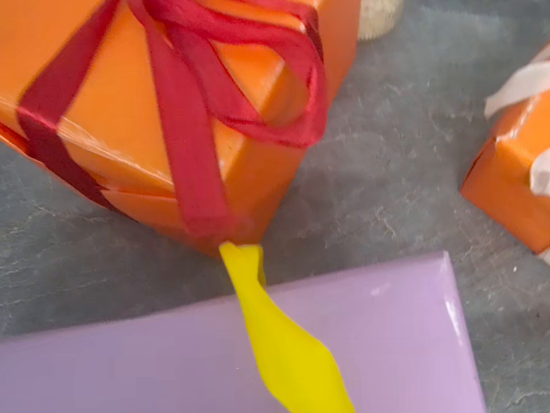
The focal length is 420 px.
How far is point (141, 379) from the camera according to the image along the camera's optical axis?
14.0 centimetres

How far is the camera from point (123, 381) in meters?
0.141

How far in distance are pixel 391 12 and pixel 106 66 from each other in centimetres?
21.0

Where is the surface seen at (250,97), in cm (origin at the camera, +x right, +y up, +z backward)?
(-0.9, 4.4, -20.1)

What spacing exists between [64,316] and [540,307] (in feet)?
1.020

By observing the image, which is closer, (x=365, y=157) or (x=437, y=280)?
(x=437, y=280)

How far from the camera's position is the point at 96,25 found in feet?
0.717

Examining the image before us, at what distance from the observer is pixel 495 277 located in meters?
0.265

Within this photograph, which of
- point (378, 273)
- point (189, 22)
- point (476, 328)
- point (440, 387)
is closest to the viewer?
point (440, 387)

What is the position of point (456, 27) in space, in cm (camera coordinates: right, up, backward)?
(15.3, 14.0, -34.2)

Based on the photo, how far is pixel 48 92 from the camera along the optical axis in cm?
20.8

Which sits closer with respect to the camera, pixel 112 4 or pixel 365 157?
pixel 112 4

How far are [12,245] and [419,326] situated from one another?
271mm

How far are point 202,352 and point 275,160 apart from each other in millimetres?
126

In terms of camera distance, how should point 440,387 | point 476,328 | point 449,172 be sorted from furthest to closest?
point 449,172 > point 476,328 > point 440,387

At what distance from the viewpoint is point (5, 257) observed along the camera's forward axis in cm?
30.4

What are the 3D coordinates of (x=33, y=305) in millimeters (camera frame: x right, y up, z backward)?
(-143, -59, -291)

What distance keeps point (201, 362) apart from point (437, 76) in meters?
0.283

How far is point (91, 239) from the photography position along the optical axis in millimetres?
303

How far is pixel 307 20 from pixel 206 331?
0.487 feet

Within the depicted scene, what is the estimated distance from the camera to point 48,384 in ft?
0.472

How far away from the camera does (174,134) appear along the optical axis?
186 millimetres
